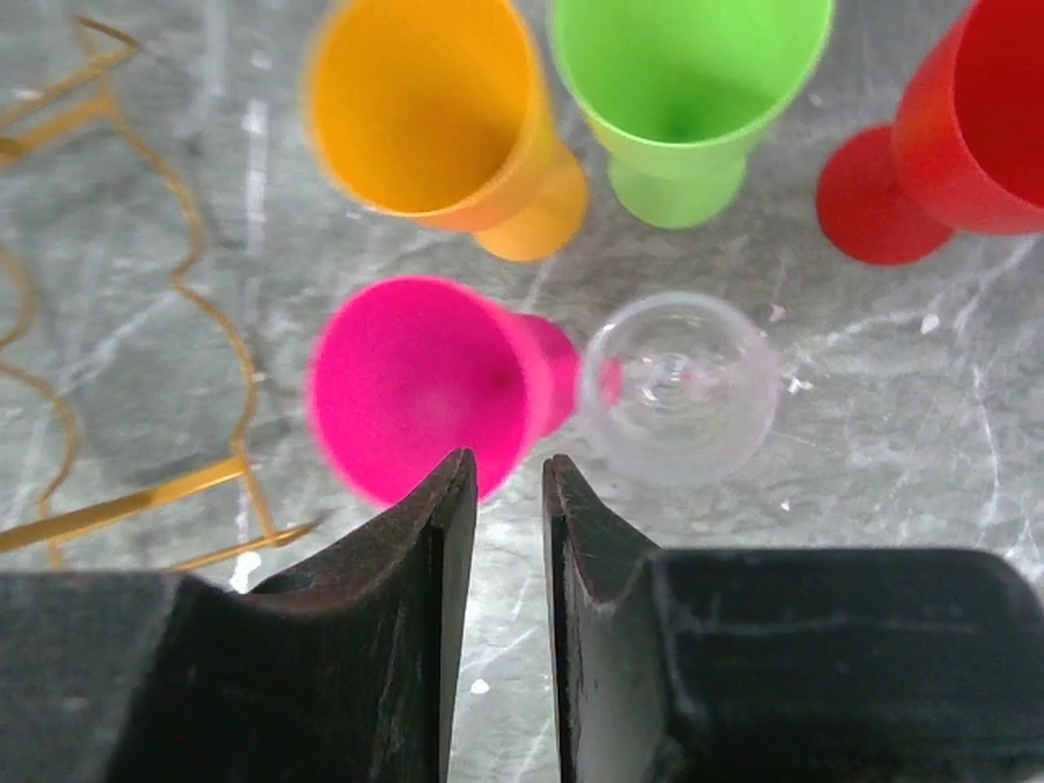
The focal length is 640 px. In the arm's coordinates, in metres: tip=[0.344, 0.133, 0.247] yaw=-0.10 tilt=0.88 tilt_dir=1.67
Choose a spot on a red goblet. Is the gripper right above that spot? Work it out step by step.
Red goblet: pixel (958, 162)
Going straight down, the gripper lands at: (618, 405)
Error right in the picture ≈ 0.118 m
Error up in the picture ≈ 0.085 m
Picture right, in the arm's axes = (cos(yaw), sin(yaw)) = (cos(-0.10), sin(-0.10)) = (0.995, -0.100)
Picture up, in the arm's axes = (-sin(yaw), cos(yaw)) = (0.100, 0.995)
Move = error right × picture right + error up × picture up = 0.118 × (0.995, -0.100) + 0.085 × (0.100, 0.995) = (0.126, 0.073) m
Target = tip + move = (0.344, 0.133) + (0.126, 0.073) = (0.470, 0.206) m
Length of the move = √(0.126² + 0.073²) = 0.146 m
Lined up (within 0.02 m)? 0.146 ≥ 0.02, so no
